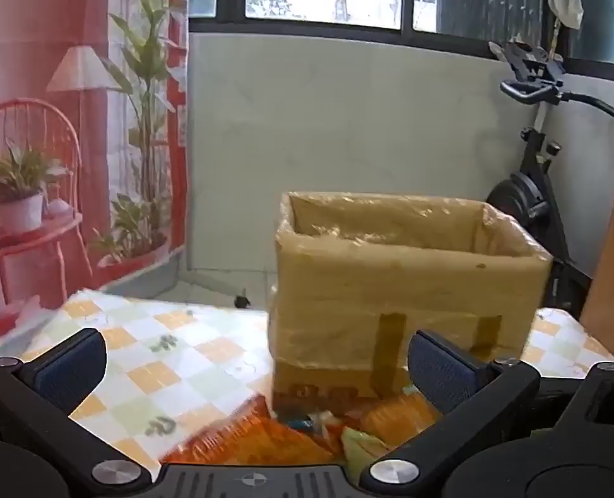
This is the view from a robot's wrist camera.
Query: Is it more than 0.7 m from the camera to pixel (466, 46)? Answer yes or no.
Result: yes
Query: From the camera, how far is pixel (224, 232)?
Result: 1.89 m
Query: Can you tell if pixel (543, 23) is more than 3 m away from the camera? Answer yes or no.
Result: no
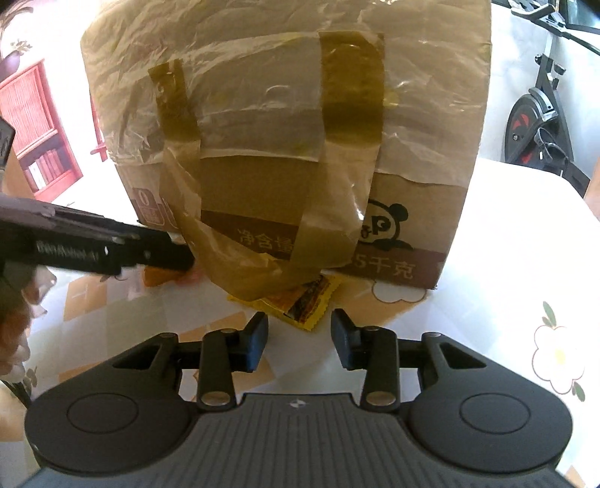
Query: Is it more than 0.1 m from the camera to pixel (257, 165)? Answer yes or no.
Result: yes
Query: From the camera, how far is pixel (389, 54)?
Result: 0.09 m
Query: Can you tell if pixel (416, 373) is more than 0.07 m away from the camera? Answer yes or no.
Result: yes
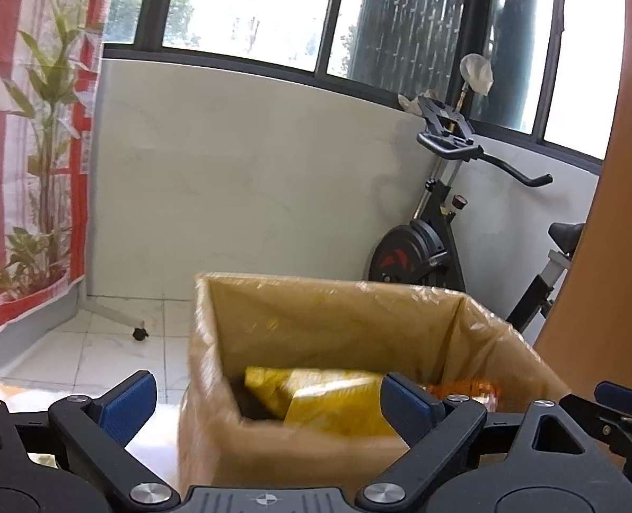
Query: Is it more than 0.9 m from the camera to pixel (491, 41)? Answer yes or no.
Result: yes
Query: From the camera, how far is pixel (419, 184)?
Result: 1.81 m
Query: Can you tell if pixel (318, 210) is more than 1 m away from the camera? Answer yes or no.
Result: yes
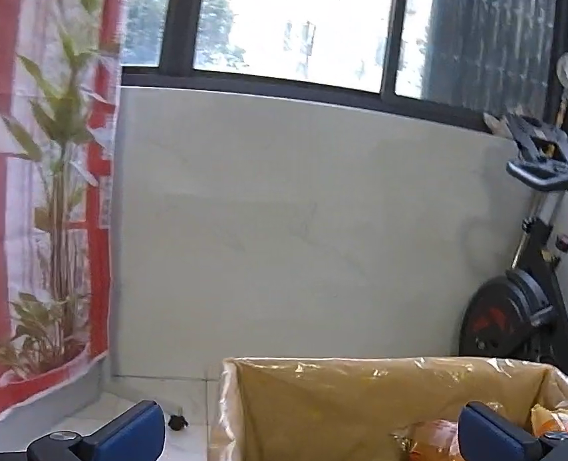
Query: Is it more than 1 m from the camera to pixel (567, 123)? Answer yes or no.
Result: yes
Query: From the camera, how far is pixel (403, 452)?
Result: 0.37 m
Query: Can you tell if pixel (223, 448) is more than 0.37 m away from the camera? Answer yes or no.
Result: no
